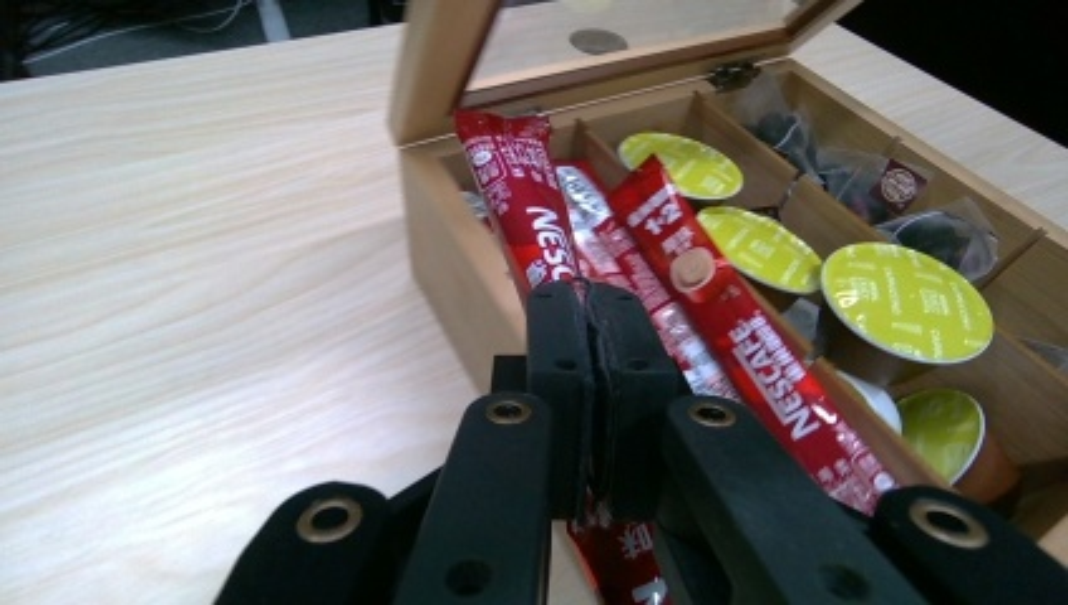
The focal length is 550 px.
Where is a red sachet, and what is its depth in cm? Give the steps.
Pixel: (784, 394)
Edge pixels: (723, 363), (775, 324)
Apparent size = √((775 − 723)² + (363 − 324)²) = 65 px
Actual size ≈ 2.1 cm
Distance = focal length × actual size ÷ apparent size = 550 × 2.1 ÷ 65 = 17.8 cm
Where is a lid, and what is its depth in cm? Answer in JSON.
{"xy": [910, 306], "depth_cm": 17.9}
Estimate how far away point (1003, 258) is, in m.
0.233
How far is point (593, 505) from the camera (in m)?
0.085
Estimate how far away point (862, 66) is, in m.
0.464
